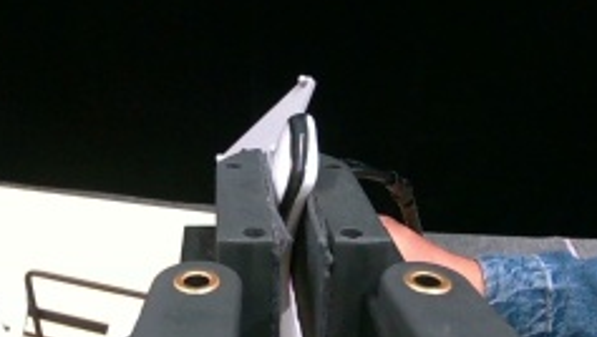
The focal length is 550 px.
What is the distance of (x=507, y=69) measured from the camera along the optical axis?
1092 millimetres

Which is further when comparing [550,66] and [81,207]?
[550,66]

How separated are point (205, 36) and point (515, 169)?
0.699m

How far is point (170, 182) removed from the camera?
4.339 ft

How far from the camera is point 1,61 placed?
120.8cm

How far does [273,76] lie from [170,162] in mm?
342

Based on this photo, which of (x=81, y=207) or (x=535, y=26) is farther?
(x=535, y=26)

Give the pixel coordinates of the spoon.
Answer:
[293,159]

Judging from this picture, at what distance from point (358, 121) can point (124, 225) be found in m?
0.768

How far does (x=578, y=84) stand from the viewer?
109.3 centimetres

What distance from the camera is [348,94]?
45.35 inches

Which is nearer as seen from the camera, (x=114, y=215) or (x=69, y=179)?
(x=114, y=215)

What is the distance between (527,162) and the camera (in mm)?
1187

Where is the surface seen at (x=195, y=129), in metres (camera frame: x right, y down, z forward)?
(-0.236, -0.088, 1.223)

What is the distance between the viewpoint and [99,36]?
1.136 metres

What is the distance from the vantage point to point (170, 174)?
51.53 inches

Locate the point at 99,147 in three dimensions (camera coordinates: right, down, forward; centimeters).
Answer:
(-48.8, -5.3, 129.6)

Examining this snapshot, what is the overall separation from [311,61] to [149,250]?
0.739 metres
